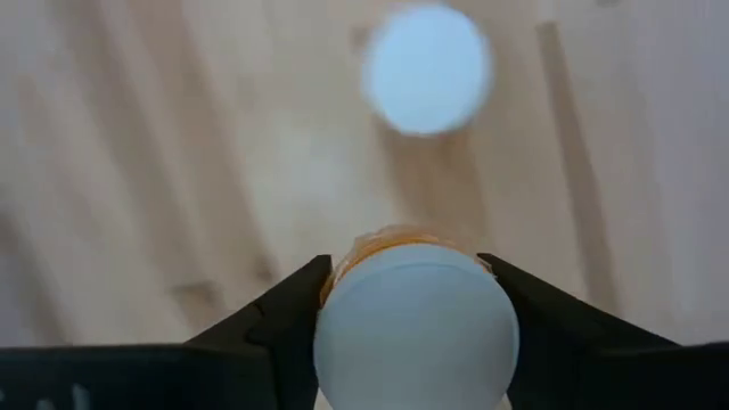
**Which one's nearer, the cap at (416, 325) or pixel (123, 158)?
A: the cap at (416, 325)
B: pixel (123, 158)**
A

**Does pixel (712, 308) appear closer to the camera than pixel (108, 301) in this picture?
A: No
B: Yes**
B

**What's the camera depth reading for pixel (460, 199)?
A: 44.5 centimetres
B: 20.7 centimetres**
B

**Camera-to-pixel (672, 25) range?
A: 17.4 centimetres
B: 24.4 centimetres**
A

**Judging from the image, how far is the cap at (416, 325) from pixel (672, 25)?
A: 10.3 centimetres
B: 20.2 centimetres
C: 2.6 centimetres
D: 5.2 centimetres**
B

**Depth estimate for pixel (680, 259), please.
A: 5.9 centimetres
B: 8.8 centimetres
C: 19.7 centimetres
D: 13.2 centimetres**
C

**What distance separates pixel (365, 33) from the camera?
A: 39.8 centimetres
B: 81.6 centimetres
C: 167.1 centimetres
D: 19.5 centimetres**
D

